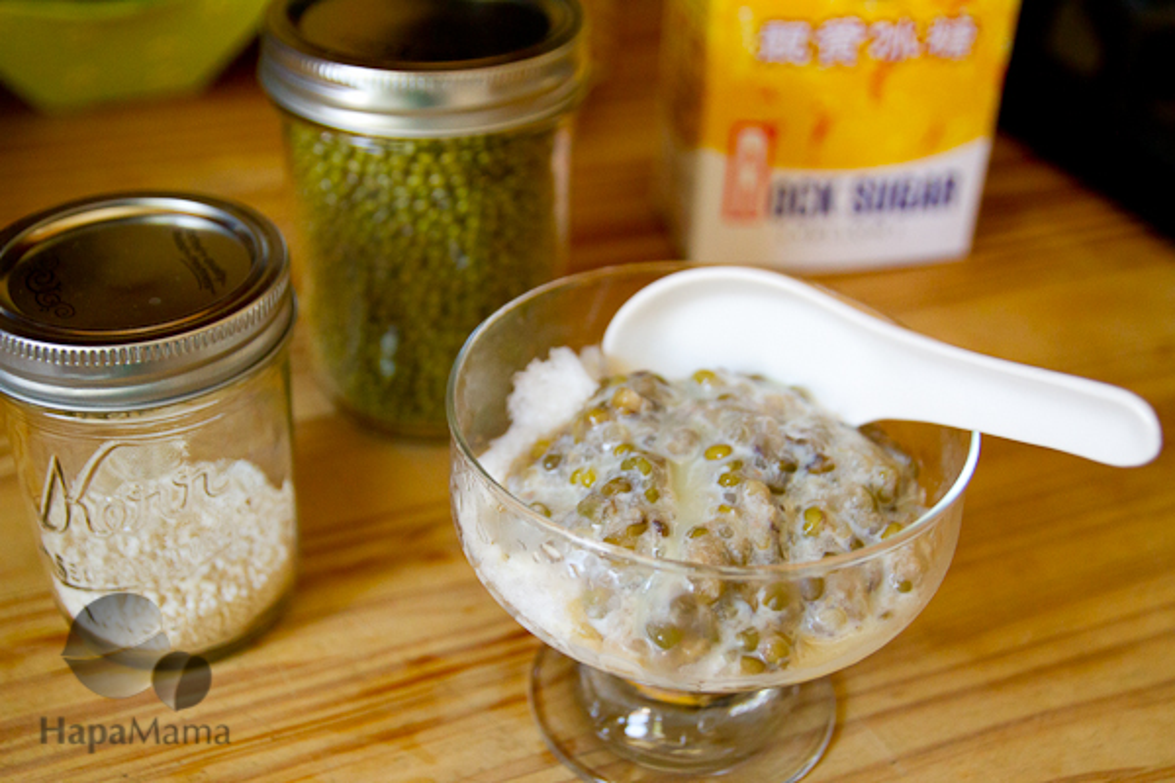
the white ceramic spoon camera range:
40 cm
3D distance between the mung bean dessert near [702, 513] and the white ceramic spoon near [870, 365]:
7 cm
the mung bean dessert/point [476, 143] closer to camera:
the mung bean dessert
point [335, 488] or the spoon handle nearer camera:
the spoon handle
range to point [114, 578]:
37 cm
camera range to point [1068, 349]:
51 cm
line length point [476, 143] to the spoon handle near [1015, 404]:
15 cm
